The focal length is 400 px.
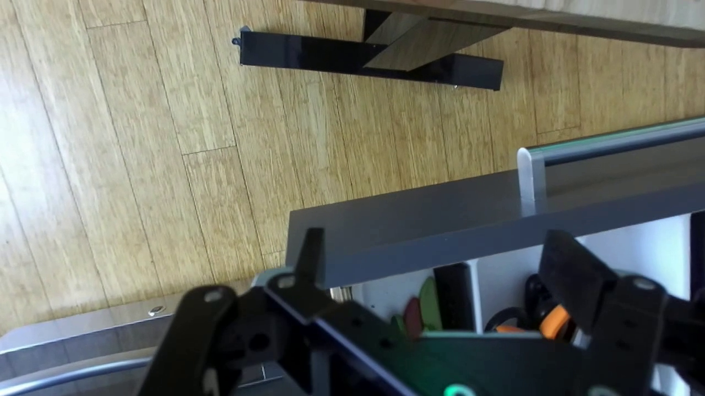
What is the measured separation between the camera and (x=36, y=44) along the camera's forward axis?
2.884 feet

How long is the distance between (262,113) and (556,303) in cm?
79.9

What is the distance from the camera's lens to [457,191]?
31.3cm

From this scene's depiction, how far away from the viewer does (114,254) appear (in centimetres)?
98.0

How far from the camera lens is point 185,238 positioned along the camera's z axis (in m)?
0.995

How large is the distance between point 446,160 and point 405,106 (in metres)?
0.180

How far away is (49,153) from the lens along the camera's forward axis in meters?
0.918

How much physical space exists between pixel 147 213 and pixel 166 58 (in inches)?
14.42

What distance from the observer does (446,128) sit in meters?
1.050

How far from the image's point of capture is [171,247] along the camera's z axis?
0.995m

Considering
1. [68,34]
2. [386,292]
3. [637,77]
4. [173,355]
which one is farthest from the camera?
[637,77]

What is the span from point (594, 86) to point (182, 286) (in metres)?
1.208

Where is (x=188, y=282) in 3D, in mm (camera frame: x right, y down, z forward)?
(-417, 211, 1019)

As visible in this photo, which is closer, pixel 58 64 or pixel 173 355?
pixel 173 355

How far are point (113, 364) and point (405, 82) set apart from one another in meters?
0.830

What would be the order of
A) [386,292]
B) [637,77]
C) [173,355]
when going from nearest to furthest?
[173,355] < [386,292] < [637,77]

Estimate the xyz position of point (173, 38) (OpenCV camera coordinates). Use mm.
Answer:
(-406, -362, 910)

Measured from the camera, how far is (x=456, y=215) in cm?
26.0

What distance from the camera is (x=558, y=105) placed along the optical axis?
1.090 m

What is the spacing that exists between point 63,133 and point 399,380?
42.81 inches

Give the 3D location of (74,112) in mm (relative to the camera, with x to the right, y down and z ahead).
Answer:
(-628, -195, 909)

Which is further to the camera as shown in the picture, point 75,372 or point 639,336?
point 75,372

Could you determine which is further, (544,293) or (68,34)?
(68,34)
